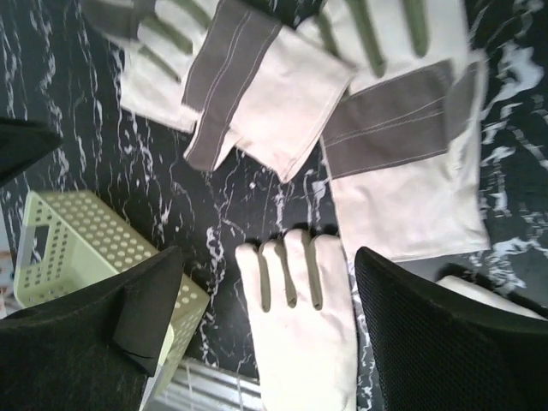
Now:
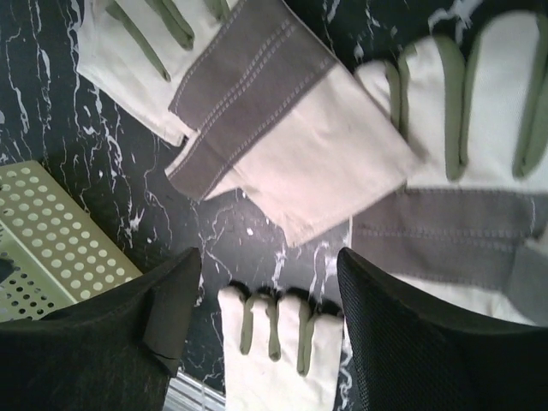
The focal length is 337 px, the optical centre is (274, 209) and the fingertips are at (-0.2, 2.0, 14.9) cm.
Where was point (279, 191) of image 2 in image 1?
[265, 132]
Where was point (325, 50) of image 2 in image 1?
[274, 20]
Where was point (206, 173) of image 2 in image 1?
[212, 142]
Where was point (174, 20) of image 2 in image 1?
[179, 40]
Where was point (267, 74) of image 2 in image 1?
[240, 50]
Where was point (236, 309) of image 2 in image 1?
[252, 263]
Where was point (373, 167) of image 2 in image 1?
[322, 85]
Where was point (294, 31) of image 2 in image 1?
[252, 15]
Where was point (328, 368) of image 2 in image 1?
[340, 295]
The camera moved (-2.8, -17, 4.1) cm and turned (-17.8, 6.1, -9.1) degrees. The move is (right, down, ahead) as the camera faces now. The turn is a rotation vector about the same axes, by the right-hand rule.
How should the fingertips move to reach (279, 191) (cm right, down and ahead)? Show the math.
Same point in image 1: (265, 132)
Lens distortion: small
With the camera's turn undone = (265, 132) rotated by (17.8, -6.1, 9.1) degrees = (248, 5)
Disparity in y = 5 - 191 = -186 px
Pixels from centre = 5 - 209 = -204 px
Depth = (focal length * move down - pixels from centre * move ahead) / disparity = (337 * (-17) - (-204) * 4.1) / (-186) = (-5729 - (-836.4)) / (-186) = -4892.6 / (-186) = 26.3 cm
Right of the camera = (x - centre x) * depth / focal length = (279 - 274) * 26.3 / 337 = 0.4 cm
Down from the camera = (y - centre y) * depth / focal length = (191 - 209) * 26.3 / 337 = -1.4 cm
From the fingertips = (right, down, depth) - fingertips = (0.4, -1.4, 26.3) - (-0.2, 2.0, 14.9) = (0.6, -3.4, 11.4) cm
Is that point where the fingertips would close? no
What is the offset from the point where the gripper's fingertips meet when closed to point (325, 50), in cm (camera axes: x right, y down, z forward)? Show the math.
Same point in image 1: (274, 20)
Lens distortion: small
With the camera's turn undone = (274, 20) rotated by (17.8, -6.1, 9.1) degrees = (281, -153)
Disparity in y = -153 - 50 = -203 px
Pixels from centre = -153 - 209 = -362 px
Depth = (focal length * move down - pixels from centre * move ahead) / disparity = (337 * (-17) - (-362) * 4.1) / (-203) = (-5729 - (-1484.2)) / (-203) = -4244.8 / (-203) = 20.9 cm
Right of the camera = (x - centre x) * depth / focal length = (325 - 274) * 20.9 / 337 = 3.2 cm
Down from the camera = (y - centre y) * depth / focal length = (50 - 209) * 20.9 / 337 = -9.9 cm
From the fingertips = (right, down, depth) - fingertips = (3.2, -9.9, 20.9) - (-0.2, 2.0, 14.9) = (3.4, -11.9, 6.0) cm
Is that point where the fingertips would close? no
